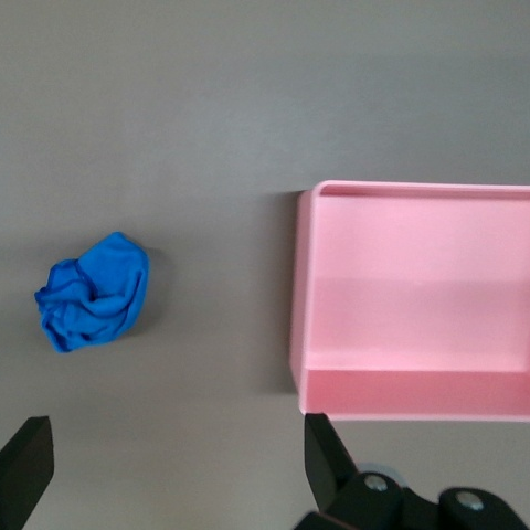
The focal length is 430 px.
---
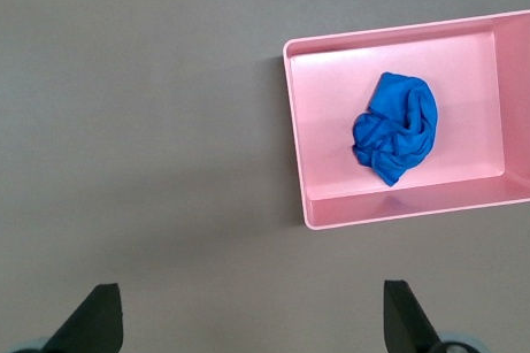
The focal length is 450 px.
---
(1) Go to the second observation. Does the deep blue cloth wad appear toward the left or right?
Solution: right
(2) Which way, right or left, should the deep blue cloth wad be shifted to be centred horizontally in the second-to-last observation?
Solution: right
